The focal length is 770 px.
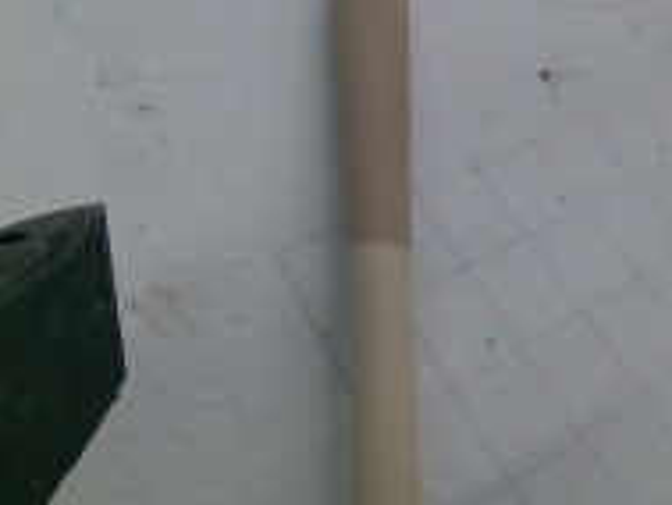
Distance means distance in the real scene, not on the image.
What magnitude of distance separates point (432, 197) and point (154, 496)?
3.72 inches

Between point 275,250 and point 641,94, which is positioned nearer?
point 275,250

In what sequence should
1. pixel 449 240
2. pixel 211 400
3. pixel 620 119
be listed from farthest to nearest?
1. pixel 620 119
2. pixel 449 240
3. pixel 211 400

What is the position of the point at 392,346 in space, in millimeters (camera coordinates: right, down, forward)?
(13, 21, 172)

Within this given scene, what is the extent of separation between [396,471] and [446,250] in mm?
56

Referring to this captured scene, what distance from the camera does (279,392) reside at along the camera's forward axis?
170 mm

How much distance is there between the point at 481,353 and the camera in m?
0.178

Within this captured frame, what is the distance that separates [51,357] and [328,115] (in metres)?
0.135

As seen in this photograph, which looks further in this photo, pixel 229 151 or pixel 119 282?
pixel 229 151

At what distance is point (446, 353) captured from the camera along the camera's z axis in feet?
0.581

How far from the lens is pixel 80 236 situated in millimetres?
90

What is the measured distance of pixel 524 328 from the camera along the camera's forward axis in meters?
0.181

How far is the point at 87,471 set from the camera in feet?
0.519

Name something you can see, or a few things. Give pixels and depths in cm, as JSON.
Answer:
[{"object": "spatula handle", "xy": [378, 232], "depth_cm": 18.5}]

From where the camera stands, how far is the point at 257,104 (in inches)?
8.14

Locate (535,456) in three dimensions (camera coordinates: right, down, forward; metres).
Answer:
(0.043, 0.044, 0.167)

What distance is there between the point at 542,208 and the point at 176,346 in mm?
98

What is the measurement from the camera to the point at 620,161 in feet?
0.686
